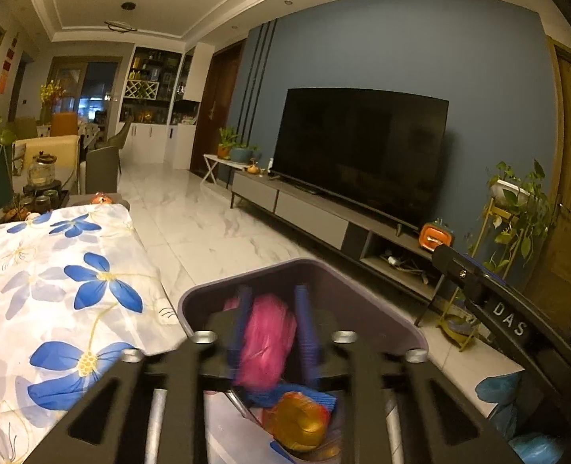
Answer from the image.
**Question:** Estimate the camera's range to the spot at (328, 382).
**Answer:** Approximately 6.6 centimetres.

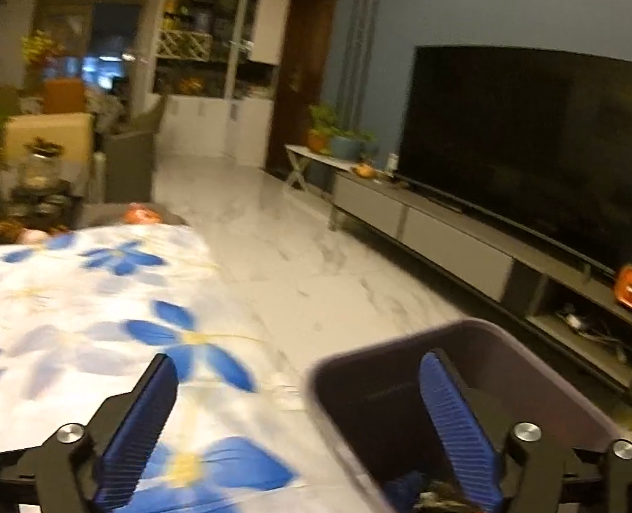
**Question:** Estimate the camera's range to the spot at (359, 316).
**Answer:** Approximately 148.8 centimetres.

